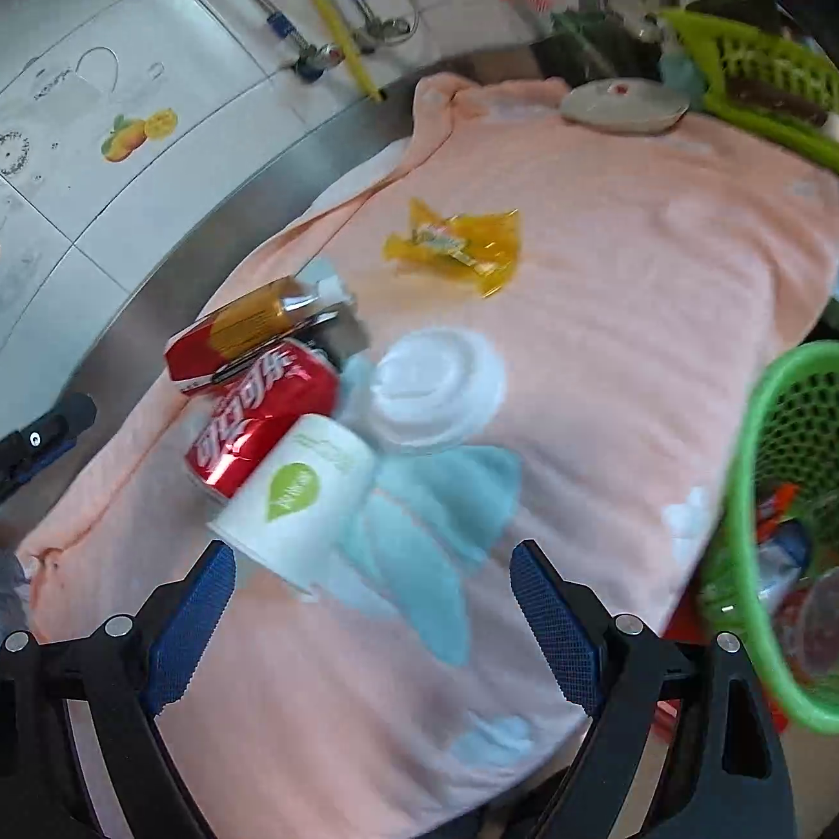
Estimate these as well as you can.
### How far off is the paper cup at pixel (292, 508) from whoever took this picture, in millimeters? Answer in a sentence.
In this image, the depth of the paper cup at pixel (292, 508) is roughly 187 millimeters.

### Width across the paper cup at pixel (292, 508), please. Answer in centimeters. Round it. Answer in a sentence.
The span of the paper cup at pixel (292, 508) from edge to edge is 6 centimeters.

